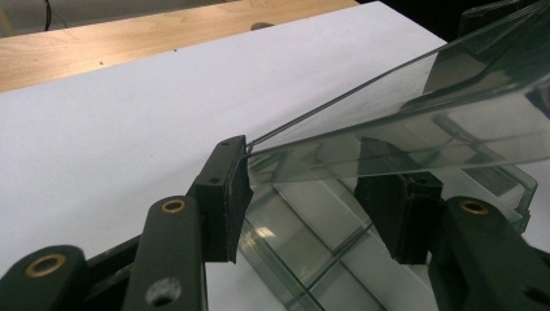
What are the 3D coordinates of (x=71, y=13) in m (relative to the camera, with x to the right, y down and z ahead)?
(-0.932, -0.653, 1.282)

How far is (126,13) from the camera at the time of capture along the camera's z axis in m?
1.383

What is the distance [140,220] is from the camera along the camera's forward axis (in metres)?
0.165

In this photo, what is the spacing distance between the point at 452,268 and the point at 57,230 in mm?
183

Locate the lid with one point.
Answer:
(422,103)

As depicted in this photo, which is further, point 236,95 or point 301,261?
point 236,95

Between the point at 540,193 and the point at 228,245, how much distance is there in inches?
12.67

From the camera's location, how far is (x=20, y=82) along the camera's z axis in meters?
0.234

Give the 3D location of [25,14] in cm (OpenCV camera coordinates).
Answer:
(-108.4, -61.2, 121.7)

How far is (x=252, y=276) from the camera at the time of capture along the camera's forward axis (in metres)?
0.159

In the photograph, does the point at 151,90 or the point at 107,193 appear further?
the point at 151,90

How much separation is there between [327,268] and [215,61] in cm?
21.4

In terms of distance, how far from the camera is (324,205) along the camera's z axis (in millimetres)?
165

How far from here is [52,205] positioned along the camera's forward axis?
16.0cm

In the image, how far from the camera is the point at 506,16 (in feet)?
0.650

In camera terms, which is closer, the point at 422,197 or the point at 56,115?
the point at 422,197

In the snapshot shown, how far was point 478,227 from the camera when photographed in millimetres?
61

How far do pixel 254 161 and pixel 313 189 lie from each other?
69 mm
